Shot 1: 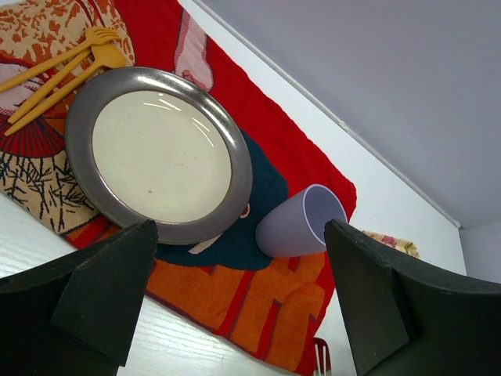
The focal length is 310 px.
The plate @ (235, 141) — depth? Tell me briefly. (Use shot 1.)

The depth is 42.0 centimeters.

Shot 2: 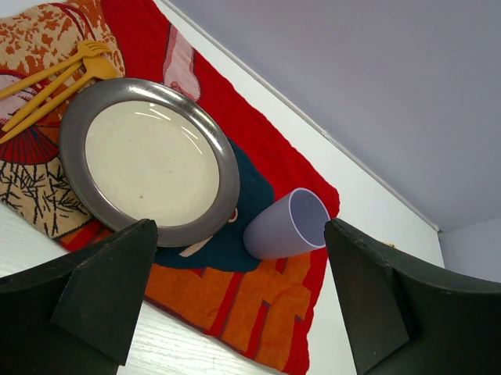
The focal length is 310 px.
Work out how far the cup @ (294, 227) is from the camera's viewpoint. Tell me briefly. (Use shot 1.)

34.7 centimeters or so.

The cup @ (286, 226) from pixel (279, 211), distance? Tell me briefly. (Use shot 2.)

Somewhere around 2.2 centimeters.

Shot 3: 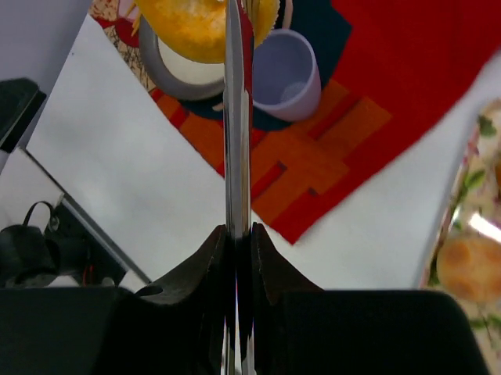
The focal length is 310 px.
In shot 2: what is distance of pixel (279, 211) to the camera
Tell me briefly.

36.8 centimeters, roughly.

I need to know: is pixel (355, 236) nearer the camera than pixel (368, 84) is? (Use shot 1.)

Yes

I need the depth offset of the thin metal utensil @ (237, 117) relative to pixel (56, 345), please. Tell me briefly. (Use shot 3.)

The thin metal utensil @ (237, 117) is farther by 8.9 centimeters.

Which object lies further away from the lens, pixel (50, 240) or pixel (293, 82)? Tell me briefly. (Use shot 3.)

Pixel (50, 240) sits farther back.

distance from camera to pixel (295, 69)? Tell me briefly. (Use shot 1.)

The camera is 63.1 centimeters from pixel (295, 69).

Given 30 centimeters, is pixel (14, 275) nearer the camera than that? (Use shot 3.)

No

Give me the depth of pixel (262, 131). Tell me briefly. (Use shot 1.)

I'd say 49.5 centimeters.

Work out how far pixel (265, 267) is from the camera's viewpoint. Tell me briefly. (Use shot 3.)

It's 9.1 centimeters away.

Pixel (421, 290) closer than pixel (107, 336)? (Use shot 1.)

Yes

